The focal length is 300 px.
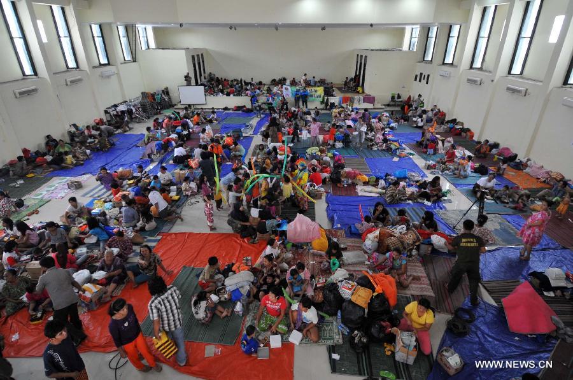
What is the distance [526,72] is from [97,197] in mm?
16549

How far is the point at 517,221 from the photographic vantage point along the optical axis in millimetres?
8016

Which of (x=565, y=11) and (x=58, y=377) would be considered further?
(x=565, y=11)

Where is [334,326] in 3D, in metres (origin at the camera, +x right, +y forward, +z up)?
(0.83, 5.16, -2.37)

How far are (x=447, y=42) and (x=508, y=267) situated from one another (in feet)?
50.1

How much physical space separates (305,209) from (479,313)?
4.67 m

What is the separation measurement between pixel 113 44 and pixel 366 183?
16.6 metres

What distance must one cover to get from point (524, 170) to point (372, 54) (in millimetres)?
12427

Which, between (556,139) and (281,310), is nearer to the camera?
(281,310)

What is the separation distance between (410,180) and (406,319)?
6.33 metres

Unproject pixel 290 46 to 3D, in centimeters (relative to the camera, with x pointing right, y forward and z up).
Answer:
(28, 2408, 1161)

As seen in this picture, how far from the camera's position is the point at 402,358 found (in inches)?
178

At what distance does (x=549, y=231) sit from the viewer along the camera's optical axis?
7.59 metres

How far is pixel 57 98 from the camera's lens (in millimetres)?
13094

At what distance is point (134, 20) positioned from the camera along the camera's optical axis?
49.5ft

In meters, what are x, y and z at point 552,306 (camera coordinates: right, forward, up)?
(4.96, 5.55, -2.18)

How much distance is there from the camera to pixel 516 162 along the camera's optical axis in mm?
11047

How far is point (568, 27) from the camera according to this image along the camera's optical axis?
9391mm

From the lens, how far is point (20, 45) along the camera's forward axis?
11766 mm

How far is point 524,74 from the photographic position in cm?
1196

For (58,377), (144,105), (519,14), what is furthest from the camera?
(144,105)

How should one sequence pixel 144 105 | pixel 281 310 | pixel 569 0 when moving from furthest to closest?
pixel 144 105 > pixel 569 0 > pixel 281 310

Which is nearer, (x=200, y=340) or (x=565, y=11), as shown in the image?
(x=200, y=340)
